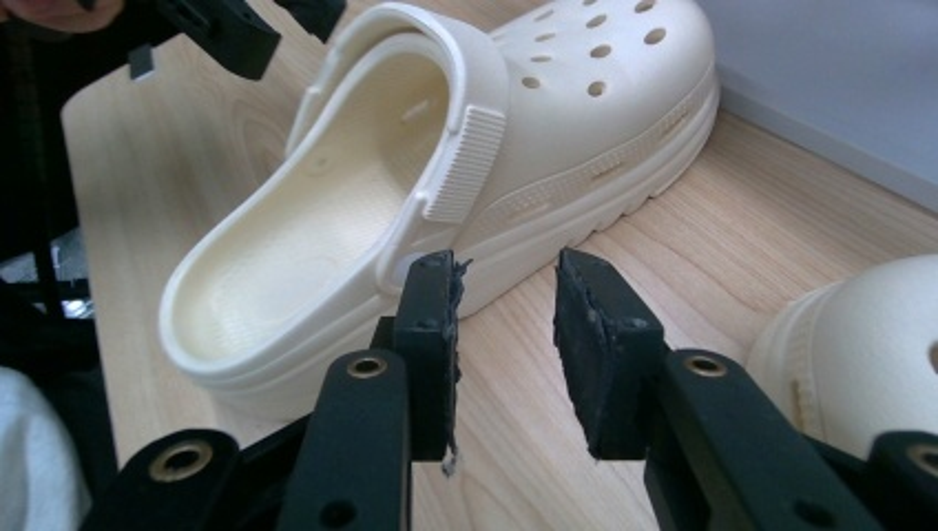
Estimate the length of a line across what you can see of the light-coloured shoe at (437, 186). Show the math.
Actual size ~ 11.7 cm
Opposite edges: (341, 37), (504, 290)
Size in the image = sqrt((504 - 341)**2 + (290 - 37)**2) = 301 px
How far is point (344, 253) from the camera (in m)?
0.21
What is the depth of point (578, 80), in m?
0.18
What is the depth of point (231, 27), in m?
0.17
